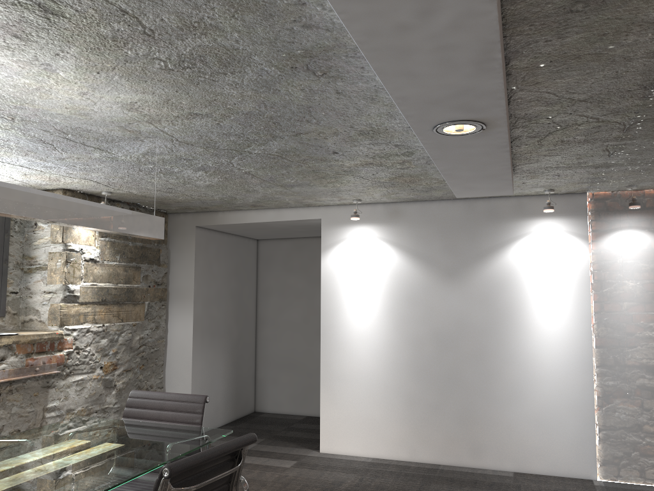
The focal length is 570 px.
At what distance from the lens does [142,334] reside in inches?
201

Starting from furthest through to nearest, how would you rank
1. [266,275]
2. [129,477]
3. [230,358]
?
[266,275] → [230,358] → [129,477]

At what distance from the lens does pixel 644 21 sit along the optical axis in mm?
1666

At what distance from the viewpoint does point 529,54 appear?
189 centimetres

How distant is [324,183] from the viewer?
406cm

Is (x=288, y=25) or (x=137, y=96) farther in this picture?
(x=137, y=96)

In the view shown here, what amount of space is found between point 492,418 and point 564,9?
11.7 feet

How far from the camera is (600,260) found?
3717 mm

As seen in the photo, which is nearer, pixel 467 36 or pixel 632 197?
pixel 467 36

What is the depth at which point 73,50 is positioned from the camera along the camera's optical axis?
1880 mm

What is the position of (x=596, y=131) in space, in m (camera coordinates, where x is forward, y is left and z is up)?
(2.76, -1.31, 0.56)

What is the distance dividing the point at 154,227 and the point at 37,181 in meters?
1.75

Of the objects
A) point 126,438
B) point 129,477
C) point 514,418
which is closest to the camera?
point 129,477

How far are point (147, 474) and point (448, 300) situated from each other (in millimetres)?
2704

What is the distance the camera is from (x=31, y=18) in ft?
5.46

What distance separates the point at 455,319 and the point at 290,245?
2560 mm

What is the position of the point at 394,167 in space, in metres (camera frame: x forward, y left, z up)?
(3.57, -0.42, 0.49)

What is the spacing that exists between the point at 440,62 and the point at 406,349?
11.2 ft

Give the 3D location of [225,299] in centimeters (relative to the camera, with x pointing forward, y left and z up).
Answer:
(601, 107, -57)

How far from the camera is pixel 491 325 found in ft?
14.8

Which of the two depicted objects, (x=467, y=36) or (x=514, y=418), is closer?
(x=467, y=36)

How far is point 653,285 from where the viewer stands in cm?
224

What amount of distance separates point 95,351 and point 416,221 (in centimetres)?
283
